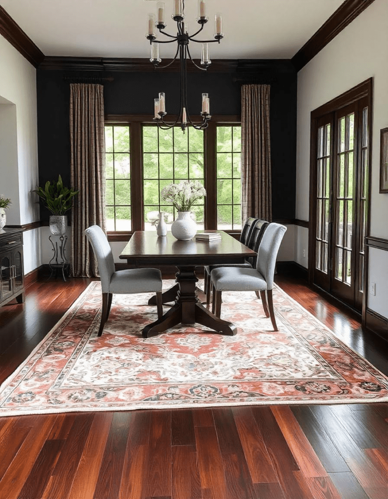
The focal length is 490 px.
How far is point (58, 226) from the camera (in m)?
6.80
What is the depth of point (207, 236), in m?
4.78
